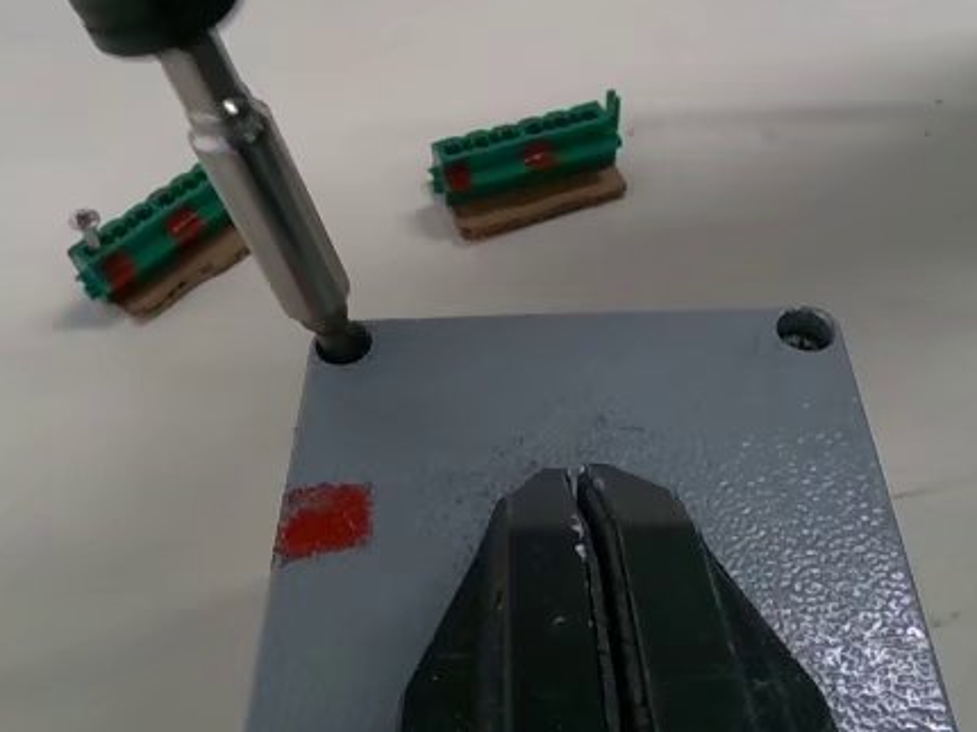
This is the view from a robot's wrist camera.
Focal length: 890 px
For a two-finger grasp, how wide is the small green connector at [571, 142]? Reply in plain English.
Around 0.6 in across.

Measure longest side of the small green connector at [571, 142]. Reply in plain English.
Approximately 1.8 in.

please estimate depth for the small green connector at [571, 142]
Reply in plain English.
Somewhere near 8.4 in.

